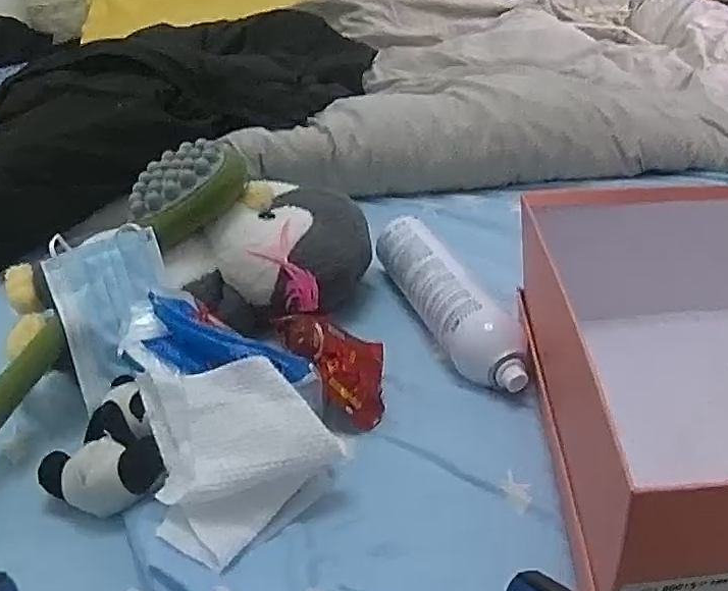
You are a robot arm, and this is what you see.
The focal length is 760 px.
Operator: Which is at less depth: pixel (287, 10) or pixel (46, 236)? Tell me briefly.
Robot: Pixel (46, 236), it seems.
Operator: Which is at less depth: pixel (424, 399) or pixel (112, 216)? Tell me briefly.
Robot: Pixel (424, 399), it seems.
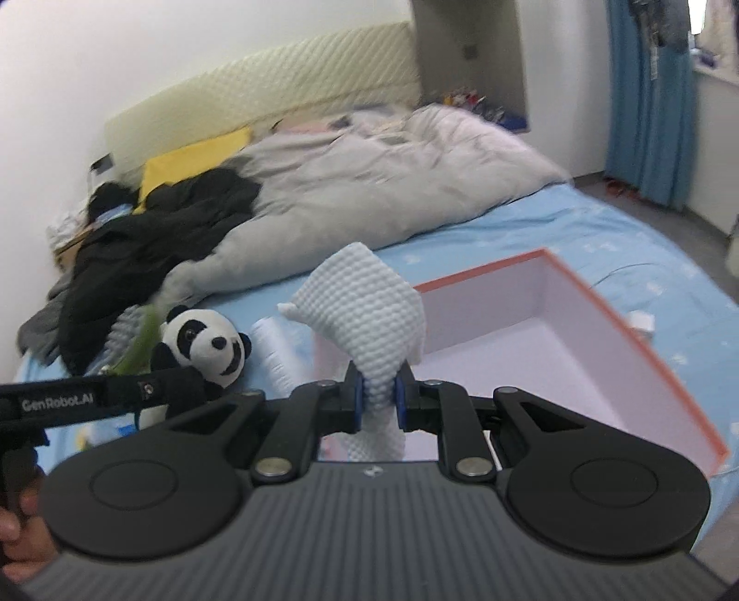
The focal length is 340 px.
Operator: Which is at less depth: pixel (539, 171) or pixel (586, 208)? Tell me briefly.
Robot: Pixel (586, 208), it seems.
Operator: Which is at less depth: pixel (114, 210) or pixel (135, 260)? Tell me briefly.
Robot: Pixel (135, 260), it seems.
